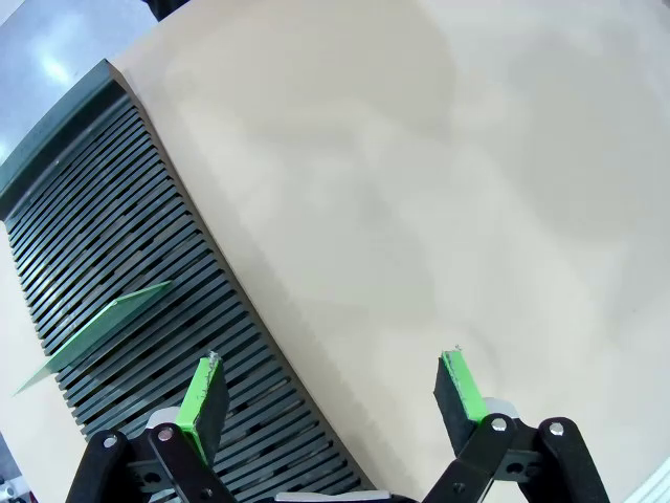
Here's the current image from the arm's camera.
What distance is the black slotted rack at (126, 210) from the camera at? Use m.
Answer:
0.249
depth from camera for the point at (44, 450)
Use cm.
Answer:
25.0
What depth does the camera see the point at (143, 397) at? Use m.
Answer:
0.230
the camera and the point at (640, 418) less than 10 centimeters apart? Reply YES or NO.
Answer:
NO
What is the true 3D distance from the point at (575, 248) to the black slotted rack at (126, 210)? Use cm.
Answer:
32.7
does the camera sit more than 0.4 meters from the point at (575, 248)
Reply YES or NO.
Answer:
NO
